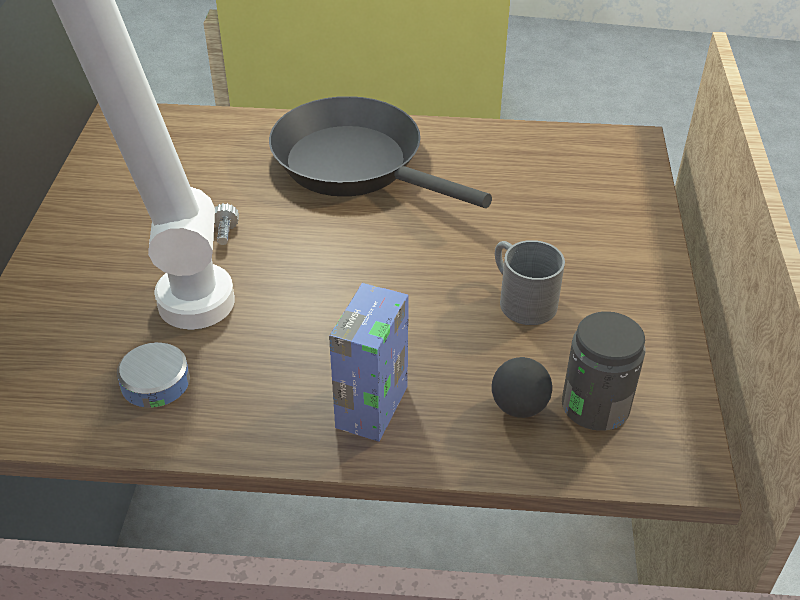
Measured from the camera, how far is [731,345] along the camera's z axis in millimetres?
1335

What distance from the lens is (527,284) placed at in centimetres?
125.3

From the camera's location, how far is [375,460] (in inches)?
44.80

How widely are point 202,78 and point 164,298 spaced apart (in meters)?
2.074

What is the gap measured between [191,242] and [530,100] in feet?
6.896

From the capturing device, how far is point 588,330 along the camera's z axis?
1.113m

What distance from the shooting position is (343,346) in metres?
1.066

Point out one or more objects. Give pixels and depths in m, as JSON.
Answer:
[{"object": "pan", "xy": [355, 149], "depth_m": 1.588}, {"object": "can", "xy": [153, 375], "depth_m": 1.187}]

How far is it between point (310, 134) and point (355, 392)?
0.642m

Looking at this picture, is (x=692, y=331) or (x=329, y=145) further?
(x=329, y=145)

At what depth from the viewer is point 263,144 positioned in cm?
160.5

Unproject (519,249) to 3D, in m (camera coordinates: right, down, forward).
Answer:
(0.160, -0.068, 1.303)

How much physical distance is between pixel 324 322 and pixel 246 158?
40.4 centimetres

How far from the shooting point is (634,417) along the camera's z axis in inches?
46.70

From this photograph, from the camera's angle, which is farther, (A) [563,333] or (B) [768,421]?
(A) [563,333]

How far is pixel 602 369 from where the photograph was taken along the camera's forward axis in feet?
3.591

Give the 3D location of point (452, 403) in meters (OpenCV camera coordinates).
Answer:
(0.065, 0.128, 1.201)

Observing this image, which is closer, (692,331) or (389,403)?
(389,403)
